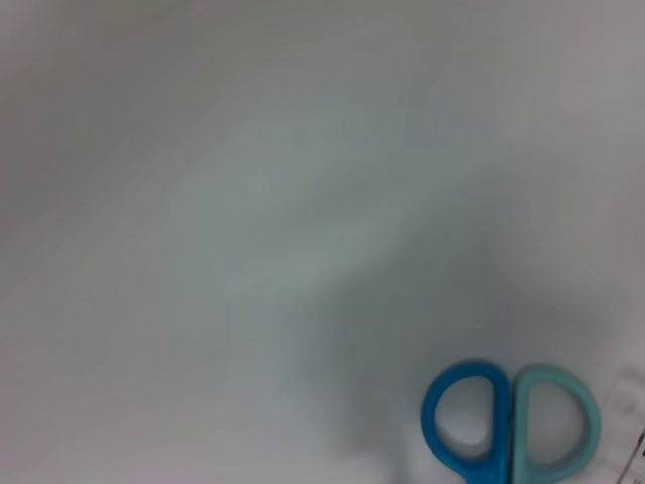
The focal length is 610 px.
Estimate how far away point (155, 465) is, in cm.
21.0
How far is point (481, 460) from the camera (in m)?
0.19
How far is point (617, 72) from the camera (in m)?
0.19
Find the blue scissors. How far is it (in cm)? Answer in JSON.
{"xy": [491, 469], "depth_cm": 18.8}
